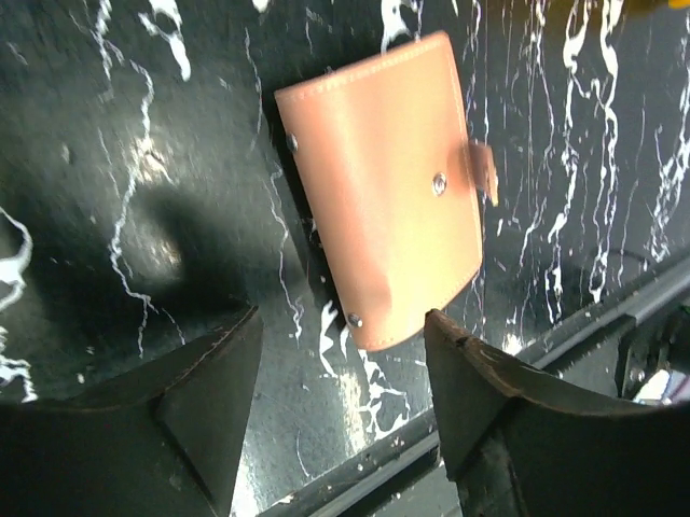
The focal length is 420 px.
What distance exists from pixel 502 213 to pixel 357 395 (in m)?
0.126

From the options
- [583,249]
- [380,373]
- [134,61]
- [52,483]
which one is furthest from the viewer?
[583,249]

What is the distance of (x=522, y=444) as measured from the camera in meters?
0.067

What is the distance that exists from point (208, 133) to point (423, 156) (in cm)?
7.8

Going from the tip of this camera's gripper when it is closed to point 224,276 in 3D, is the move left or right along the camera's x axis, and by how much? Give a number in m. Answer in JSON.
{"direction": "left", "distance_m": 0.041}

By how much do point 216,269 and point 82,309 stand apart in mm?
41

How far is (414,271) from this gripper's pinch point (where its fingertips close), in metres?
0.039

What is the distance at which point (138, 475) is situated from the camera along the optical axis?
2.48 inches

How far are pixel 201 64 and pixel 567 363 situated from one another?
1.043 feet

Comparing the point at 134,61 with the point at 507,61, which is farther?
the point at 507,61

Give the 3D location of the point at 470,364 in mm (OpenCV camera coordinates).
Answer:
(28, 23, 94)

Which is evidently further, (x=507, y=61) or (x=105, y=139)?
(x=507, y=61)

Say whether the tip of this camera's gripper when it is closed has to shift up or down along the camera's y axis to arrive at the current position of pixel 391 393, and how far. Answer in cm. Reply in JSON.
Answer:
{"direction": "down", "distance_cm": 4.7}

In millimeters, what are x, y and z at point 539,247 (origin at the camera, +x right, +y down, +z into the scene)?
(121, -10, 262)

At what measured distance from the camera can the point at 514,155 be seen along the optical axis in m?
0.227

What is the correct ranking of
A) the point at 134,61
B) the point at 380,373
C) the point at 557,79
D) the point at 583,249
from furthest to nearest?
the point at 583,249 > the point at 557,79 > the point at 380,373 > the point at 134,61

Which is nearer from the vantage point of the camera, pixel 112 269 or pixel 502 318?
pixel 112 269

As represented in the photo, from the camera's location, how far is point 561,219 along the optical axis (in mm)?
269

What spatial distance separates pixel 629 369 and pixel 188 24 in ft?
1.382

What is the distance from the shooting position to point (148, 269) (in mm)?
132

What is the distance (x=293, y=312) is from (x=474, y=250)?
0.297 feet

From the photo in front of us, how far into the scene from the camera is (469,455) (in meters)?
0.096

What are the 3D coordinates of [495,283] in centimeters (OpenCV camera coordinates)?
(8.6, 1.2, 24.3)

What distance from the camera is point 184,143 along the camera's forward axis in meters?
0.130

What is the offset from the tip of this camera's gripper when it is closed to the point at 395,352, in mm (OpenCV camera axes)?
(26, 25, 57)

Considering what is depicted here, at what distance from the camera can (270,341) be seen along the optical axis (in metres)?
0.164

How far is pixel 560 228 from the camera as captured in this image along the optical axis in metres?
0.270
